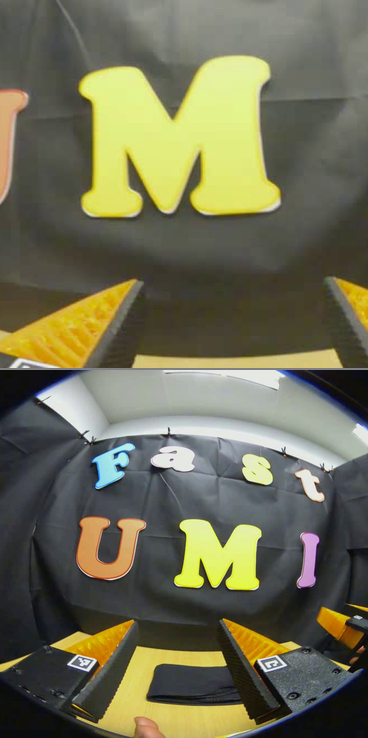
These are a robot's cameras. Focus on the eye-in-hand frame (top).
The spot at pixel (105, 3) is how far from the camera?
682 millimetres
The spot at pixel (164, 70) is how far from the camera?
671 millimetres
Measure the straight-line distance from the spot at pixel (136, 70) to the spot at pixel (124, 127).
136 millimetres
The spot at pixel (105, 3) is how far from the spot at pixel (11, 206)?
548 millimetres
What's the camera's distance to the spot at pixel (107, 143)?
687 millimetres
